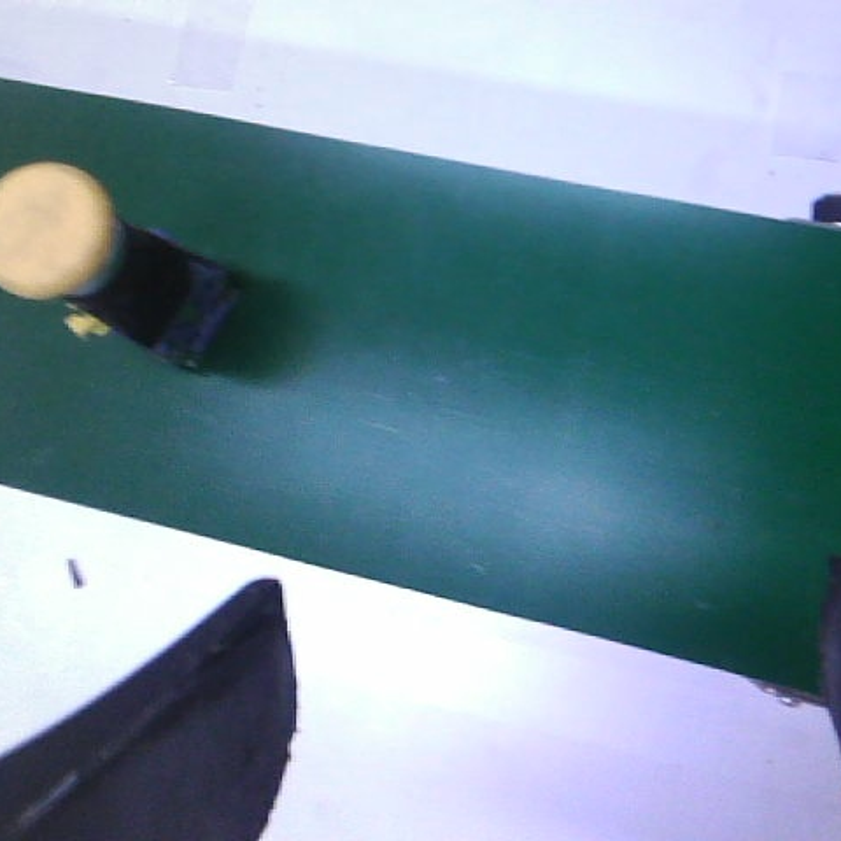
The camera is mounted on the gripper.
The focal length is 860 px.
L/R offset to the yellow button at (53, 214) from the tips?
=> left: 131 mm
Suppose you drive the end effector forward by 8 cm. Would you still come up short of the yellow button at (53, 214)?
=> yes
